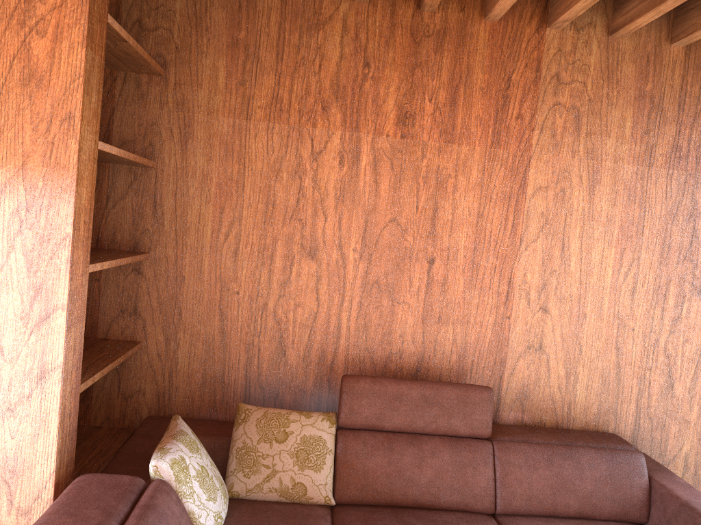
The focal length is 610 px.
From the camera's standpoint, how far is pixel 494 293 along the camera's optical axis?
2.68m

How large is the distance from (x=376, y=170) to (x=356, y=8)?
678 millimetres

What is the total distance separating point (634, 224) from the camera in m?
2.71

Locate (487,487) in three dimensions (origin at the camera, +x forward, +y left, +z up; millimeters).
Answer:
(2360, -495, -863)

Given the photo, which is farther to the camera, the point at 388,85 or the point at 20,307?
the point at 388,85

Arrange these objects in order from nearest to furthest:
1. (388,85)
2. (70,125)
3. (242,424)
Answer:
(70,125) < (242,424) < (388,85)

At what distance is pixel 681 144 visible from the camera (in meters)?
2.69

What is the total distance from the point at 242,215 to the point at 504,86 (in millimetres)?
1253

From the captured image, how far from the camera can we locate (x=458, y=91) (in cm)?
260

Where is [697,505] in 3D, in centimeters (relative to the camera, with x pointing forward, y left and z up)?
(222, -124, -88)

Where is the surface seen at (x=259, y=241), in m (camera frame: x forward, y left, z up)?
(2.58, 0.43, 0.10)

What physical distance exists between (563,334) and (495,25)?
138 centimetres

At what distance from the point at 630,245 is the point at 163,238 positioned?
204 cm

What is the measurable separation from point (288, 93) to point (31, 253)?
125 centimetres

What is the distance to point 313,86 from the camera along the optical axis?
255 cm

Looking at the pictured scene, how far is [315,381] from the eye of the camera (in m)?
2.64

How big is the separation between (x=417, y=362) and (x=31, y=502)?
1.54m

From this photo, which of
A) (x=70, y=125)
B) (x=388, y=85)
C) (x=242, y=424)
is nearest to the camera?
(x=70, y=125)

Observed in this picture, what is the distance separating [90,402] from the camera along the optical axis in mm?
2573

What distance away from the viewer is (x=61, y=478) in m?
1.80

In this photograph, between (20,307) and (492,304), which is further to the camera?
(492,304)

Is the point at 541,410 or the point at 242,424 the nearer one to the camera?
the point at 242,424

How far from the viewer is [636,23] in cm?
245
